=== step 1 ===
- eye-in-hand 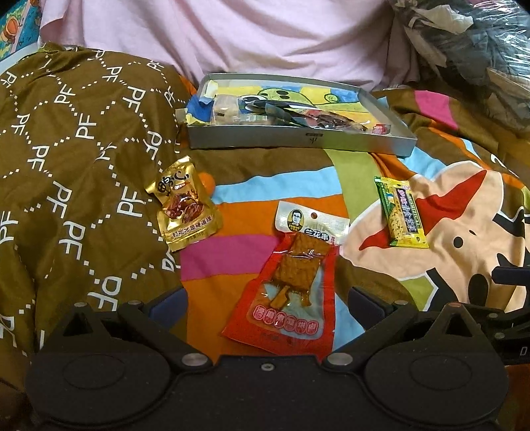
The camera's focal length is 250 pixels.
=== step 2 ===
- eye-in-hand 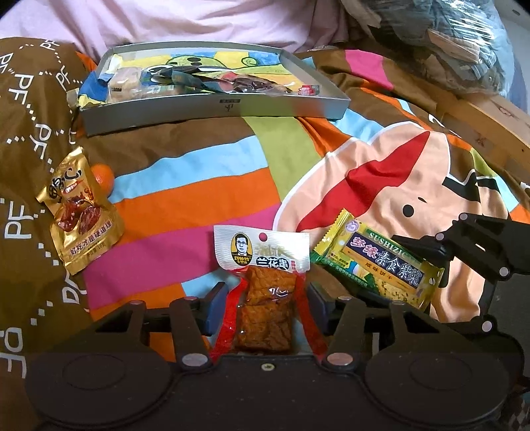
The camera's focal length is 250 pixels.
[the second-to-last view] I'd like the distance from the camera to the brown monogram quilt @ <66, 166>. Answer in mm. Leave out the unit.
191
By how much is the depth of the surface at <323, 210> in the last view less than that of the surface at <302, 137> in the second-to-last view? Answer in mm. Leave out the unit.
58
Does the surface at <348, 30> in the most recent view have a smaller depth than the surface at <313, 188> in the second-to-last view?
Nope
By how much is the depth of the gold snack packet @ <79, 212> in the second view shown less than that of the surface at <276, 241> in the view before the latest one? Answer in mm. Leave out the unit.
91
